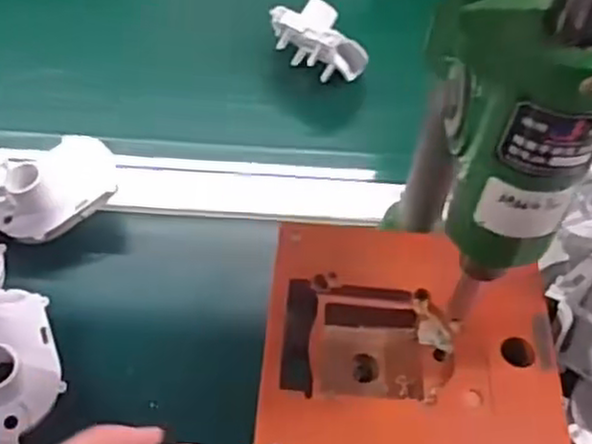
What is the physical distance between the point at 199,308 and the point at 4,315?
12.3 cm

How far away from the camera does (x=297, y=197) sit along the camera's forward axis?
1.753ft

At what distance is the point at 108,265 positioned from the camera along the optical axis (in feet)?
1.655

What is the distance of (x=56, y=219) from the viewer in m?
0.476

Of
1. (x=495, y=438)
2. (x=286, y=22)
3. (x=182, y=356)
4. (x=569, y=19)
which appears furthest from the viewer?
(x=286, y=22)

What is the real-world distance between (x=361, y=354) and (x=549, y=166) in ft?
0.631

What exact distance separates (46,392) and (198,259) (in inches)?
5.74

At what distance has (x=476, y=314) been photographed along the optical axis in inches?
15.44

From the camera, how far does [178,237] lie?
1.731 ft

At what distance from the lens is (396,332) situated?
1.332 feet

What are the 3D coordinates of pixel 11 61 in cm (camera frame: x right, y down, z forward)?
(-42.1, -23.6, 105.0)

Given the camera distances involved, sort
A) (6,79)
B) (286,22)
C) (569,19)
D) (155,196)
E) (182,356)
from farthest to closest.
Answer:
(6,79) → (286,22) → (155,196) → (182,356) → (569,19)

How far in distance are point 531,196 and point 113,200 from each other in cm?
31.9

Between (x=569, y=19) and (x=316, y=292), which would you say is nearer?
(x=569, y=19)

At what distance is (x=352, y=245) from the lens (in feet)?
1.399

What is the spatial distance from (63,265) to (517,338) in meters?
0.301

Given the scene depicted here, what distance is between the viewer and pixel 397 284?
0.407m

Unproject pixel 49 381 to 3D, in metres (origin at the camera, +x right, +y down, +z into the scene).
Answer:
(-0.142, 0.092, 0.414)

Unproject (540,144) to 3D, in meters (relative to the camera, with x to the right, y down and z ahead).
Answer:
(0.082, -0.026, 0.239)

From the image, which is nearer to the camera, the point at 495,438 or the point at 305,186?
the point at 495,438

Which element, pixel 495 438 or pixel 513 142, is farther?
pixel 495 438

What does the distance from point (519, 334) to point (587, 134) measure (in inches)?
6.78

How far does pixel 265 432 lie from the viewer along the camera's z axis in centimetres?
34.0
